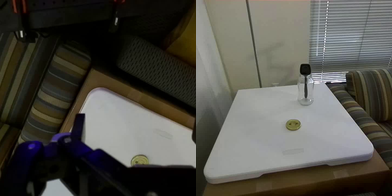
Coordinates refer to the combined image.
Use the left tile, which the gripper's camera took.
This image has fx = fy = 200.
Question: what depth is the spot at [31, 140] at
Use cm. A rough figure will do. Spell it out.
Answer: seventy-six centimetres

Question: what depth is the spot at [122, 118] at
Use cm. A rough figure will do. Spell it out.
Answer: sixty-nine centimetres

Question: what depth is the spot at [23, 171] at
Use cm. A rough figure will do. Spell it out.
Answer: nine centimetres

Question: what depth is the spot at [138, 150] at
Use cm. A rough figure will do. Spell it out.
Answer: seventy-three centimetres

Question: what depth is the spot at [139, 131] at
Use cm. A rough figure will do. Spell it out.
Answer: seventy-one centimetres

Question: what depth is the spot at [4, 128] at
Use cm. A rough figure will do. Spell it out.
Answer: ninety centimetres

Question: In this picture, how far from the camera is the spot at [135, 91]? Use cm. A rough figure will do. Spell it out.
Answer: seventy centimetres

